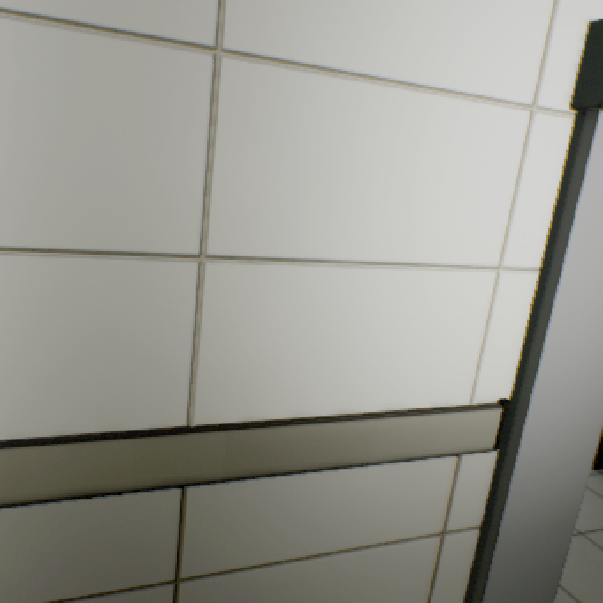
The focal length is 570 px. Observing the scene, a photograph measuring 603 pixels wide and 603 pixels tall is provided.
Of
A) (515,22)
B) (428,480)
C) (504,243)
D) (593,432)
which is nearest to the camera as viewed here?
(515,22)

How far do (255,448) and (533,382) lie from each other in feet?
3.29

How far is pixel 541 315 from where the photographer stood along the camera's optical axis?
6.42ft

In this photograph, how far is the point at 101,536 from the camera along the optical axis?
5.08 ft

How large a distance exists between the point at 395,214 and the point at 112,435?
100 cm

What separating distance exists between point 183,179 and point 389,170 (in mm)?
596

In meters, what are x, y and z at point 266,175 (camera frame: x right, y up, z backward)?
(-0.10, 0.33, -1.48)

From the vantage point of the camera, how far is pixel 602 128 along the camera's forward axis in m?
1.80

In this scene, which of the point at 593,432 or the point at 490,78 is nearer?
the point at 490,78

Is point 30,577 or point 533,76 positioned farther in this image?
point 533,76

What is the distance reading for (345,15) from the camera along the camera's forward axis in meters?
1.46

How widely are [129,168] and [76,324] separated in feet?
1.33

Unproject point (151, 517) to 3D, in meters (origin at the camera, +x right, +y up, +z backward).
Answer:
(-0.44, -0.62, -1.60)

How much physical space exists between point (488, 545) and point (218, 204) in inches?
64.7

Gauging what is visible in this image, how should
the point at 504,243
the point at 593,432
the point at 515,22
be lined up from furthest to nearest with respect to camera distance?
the point at 593,432 → the point at 504,243 → the point at 515,22

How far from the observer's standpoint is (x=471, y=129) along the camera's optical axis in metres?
1.71

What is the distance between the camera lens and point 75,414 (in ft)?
4.69

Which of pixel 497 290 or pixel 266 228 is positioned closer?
pixel 266 228

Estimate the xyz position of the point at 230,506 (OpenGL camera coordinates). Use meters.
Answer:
(-0.22, -0.63, -1.70)

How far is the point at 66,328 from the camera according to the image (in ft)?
4.48

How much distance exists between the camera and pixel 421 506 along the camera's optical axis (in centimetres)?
204

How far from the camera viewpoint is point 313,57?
1.45m

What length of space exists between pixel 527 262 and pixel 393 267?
0.52m
